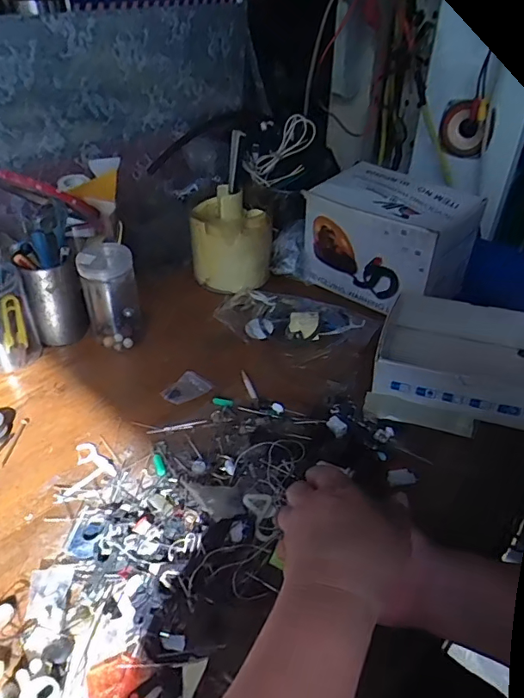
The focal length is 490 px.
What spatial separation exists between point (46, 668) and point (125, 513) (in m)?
0.13

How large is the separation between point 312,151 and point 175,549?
1.869 ft

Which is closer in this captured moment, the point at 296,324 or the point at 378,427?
the point at 378,427

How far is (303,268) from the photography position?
0.76 metres

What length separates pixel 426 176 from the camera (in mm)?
717

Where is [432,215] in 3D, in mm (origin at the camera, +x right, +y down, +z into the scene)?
(228, -179, 660)

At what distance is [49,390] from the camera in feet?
1.90

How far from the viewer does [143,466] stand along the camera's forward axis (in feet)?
1.61

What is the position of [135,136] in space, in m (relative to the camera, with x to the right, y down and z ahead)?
(-0.204, -0.343, 0.795)

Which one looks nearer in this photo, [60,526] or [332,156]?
[60,526]

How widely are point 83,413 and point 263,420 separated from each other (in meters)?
0.20

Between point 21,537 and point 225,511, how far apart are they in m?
0.18

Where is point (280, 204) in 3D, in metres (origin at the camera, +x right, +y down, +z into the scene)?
(0.029, -0.223, 0.758)

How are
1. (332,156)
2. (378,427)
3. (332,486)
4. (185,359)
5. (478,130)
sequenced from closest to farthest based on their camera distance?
1. (332,486)
2. (378,427)
3. (185,359)
4. (478,130)
5. (332,156)

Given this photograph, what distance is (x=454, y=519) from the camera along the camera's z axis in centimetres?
50.1

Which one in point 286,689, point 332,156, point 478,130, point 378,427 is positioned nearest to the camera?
point 286,689

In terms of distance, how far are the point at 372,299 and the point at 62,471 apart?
0.46m

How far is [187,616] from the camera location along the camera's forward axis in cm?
37.8

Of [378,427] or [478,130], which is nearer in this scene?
[378,427]

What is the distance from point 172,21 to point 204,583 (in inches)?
31.62

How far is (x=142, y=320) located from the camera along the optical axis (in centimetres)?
65.4

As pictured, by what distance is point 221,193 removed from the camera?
0.73 meters

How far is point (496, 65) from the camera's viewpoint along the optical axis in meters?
0.61
